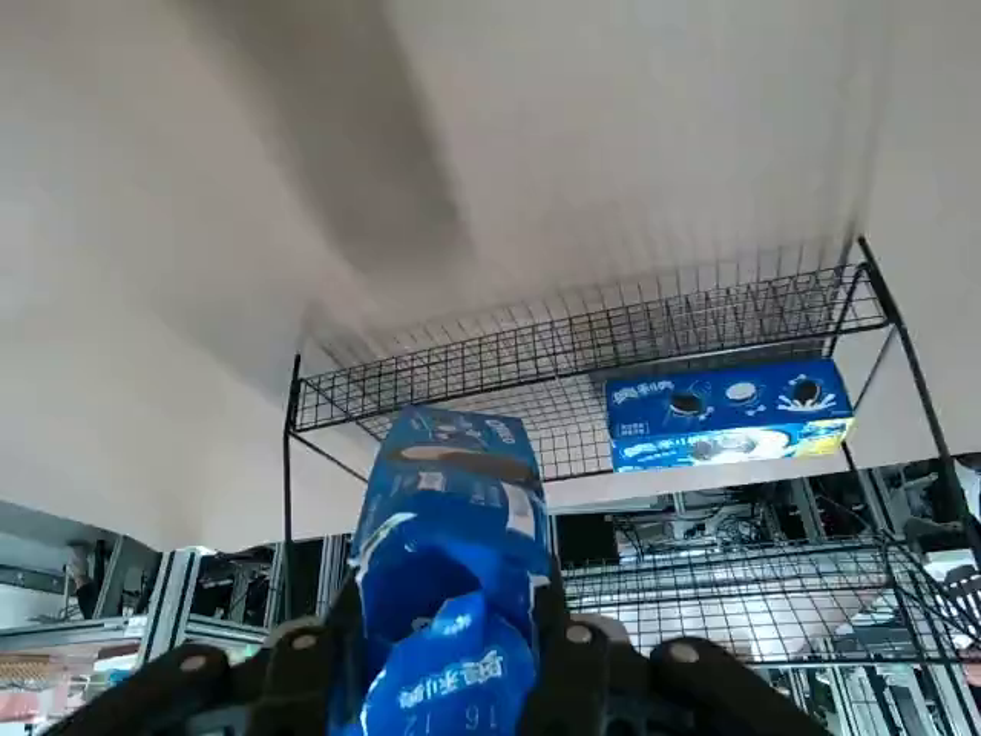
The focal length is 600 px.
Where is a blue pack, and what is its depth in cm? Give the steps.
Location: (451, 525)
Endpoints: (352, 542), (545, 520)
Span in the image = √((545 − 352)² + (542 − 520)²) = 194 px
Real span ≈ 5.0 cm
Depth = focal length × real span / span in the image = 600 × 5.0 / 194 = 15.5 cm
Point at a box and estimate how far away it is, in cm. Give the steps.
Location: (774, 410)
Endpoints: (608, 427), (849, 403)
Span in the image = √((849 − 608)² + (427 − 403)²) = 242 px
Real span ≈ 17.1 cm
Depth = focal length × real span / span in the image = 600 × 17.1 / 242 = 42.4 cm
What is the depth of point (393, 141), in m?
0.293
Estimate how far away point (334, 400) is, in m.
0.503
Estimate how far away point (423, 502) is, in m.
0.150
